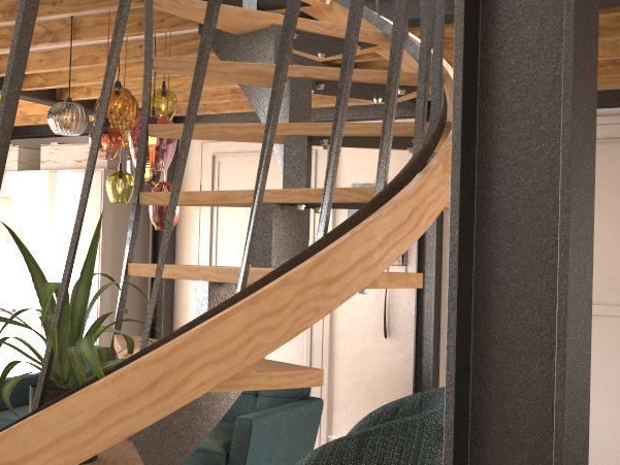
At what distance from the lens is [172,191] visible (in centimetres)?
203

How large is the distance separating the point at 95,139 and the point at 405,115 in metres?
4.39

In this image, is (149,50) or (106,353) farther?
(149,50)

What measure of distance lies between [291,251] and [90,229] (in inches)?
174

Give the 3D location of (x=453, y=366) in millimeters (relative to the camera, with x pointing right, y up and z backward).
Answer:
(165, -155, -1053)

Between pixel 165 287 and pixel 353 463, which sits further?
pixel 165 287

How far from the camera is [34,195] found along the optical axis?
7163mm

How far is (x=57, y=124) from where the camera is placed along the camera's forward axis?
14.0 feet

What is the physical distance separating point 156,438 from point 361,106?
14.1 feet

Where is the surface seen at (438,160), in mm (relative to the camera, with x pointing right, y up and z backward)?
(347, 194, -2464)

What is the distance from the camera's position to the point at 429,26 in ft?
8.55

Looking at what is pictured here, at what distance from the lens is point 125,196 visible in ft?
13.8

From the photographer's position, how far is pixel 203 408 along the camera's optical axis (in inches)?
97.1

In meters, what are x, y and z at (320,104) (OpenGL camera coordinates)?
(0.07, 0.84, -6.05)

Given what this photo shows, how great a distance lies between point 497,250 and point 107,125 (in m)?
3.26

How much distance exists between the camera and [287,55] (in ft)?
6.99

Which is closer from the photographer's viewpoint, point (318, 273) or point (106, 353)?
point (318, 273)

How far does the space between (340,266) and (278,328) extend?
22 centimetres

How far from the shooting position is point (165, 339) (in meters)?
1.98

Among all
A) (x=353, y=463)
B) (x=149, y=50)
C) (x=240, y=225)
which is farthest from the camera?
(x=240, y=225)

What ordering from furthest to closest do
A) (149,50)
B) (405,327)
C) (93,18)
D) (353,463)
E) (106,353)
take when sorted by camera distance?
(405,327) → (93,18) → (149,50) → (353,463) → (106,353)

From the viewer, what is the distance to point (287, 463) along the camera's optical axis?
4823 mm

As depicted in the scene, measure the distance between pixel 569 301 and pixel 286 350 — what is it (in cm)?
575
